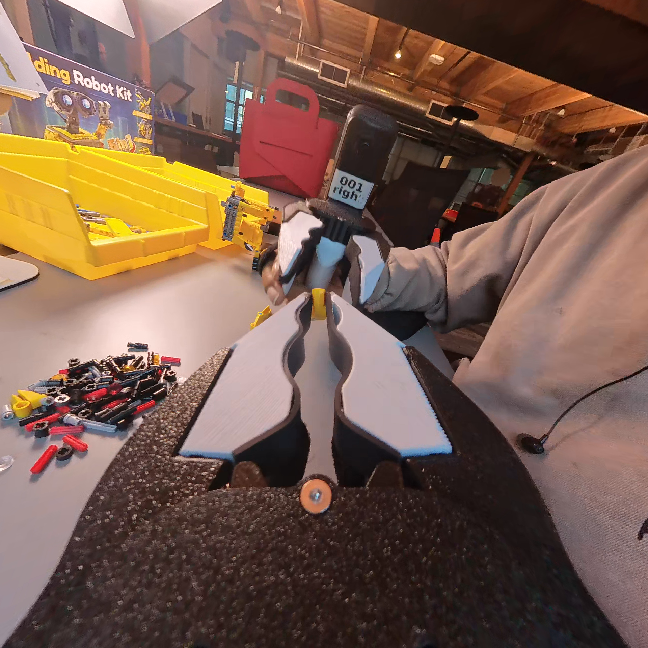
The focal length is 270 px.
1. Between pixel 333,16 and pixel 484,2, how far is it?
Options: 9.2 ft | 13.6 ft
9.2 ft
2. Quick check: how far is pixel 234,465 from pixel 646,124?
Options: 15.9 ft | 25.1 ft | 39.6 ft
25.1 ft
3. What's the depth to pixel 545,54?
Options: 9.9 ft | 4.5 ft
9.9 ft
4. What's the distance to pixel 484,2 from the camera position?
Options: 5.6 ft | 9.2 ft
9.2 ft
5. depth of pixel 551,192 relative to pixel 234,465, how much more
Options: 0.4 ft | 0.9 ft
0.9 ft
